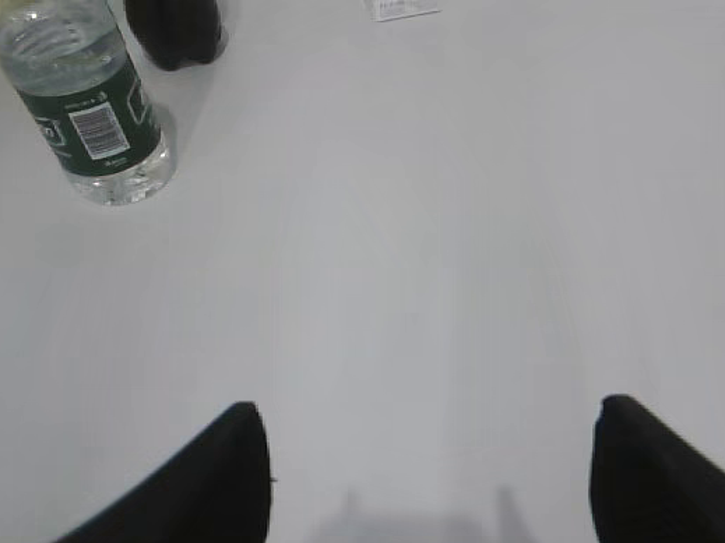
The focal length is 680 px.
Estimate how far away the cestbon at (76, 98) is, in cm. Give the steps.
Actual span: about 5.4 cm
Edge pixels: (34, 120), (136, 68)
Span in the image = sqrt((136 - 34)^2 + (120 - 68)^2) = 114 px
Distance from the camera = focal length * actual span / span in the image = 680 * 5.4 / 114 = 32.2 cm
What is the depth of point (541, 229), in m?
0.367
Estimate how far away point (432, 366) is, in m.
0.321
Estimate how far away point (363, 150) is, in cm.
40.9
